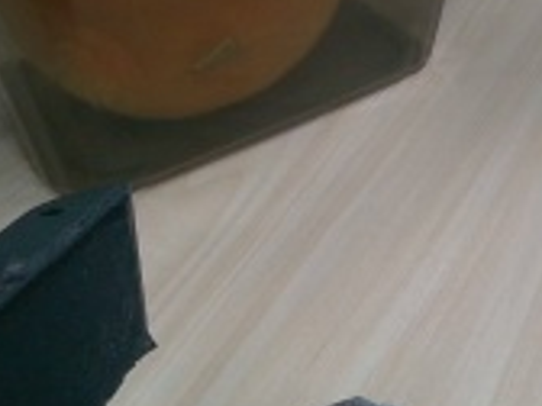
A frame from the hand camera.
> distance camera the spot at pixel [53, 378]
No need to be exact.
around 8cm
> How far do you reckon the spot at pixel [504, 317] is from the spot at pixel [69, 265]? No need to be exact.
around 20cm
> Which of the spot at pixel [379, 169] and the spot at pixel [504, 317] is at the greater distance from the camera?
the spot at pixel [379, 169]
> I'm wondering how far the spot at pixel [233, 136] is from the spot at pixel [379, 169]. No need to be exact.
around 6cm
